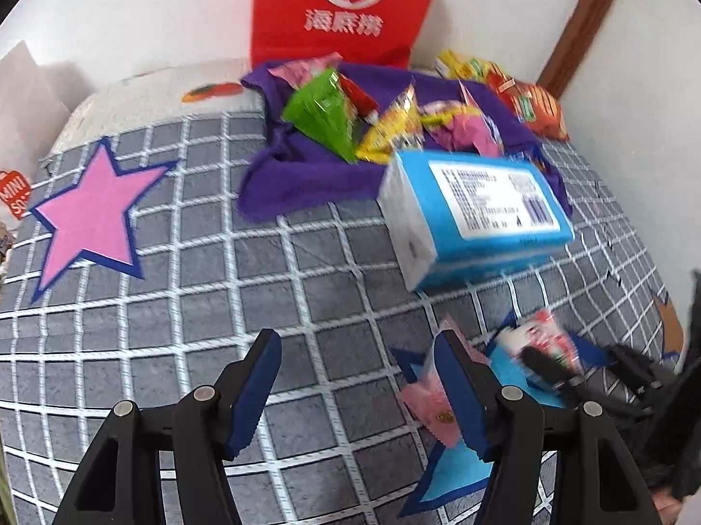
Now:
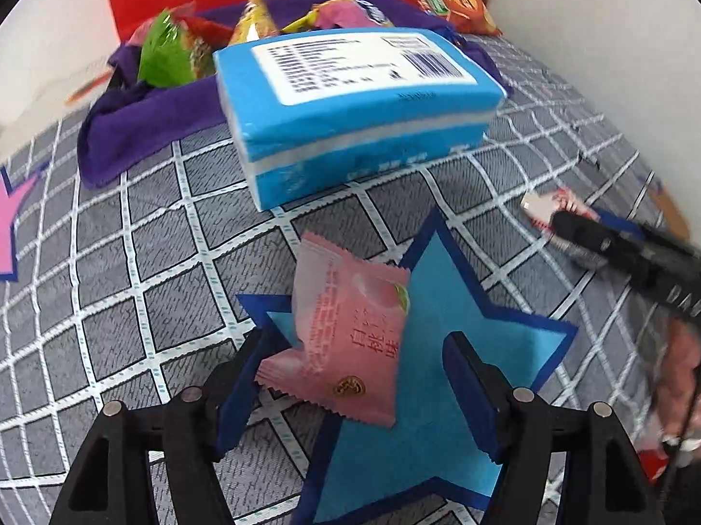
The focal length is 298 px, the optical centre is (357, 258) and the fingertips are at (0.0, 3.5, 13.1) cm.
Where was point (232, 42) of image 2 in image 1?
[385, 124]
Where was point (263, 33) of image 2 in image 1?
[413, 127]
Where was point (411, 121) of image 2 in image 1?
[517, 252]
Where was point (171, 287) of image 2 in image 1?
[340, 332]
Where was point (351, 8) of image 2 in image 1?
[482, 127]
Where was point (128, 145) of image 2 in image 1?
[291, 194]
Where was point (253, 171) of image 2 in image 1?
[423, 270]
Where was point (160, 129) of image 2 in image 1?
[321, 189]
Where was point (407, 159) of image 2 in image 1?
[501, 270]
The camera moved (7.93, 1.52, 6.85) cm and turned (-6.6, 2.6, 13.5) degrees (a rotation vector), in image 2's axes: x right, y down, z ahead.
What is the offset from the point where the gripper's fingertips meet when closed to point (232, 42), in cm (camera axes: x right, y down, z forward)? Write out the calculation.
Match in image 1: (385, 124)
Lens distortion: too large to triangulate
Depth by eye ≈ 17.2 cm
Right of the camera ≈ -9.8 cm
Down from the camera ≈ -17.0 cm
From the fingertips = (right, down, depth) − fingertips = (-9.8, -17.0, 17.2) − (0.0, 3.5, 13.1) = (-9.8, -20.5, 4.1) cm
Between the fingers? no
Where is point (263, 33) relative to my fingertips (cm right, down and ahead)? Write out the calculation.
Match in image 1: (413, 127)
Lens distortion: too large to triangulate
Depth by eye ≈ 16.8 cm
Right of the camera ≈ -7.1 cm
Down from the camera ≈ -17.0 cm
From the fingertips = (right, down, depth) − fingertips = (-7.1, -17.0, 16.8) − (0.0, 3.5, 13.1) = (-7.1, -20.5, 3.7) cm
Between the fingers? no
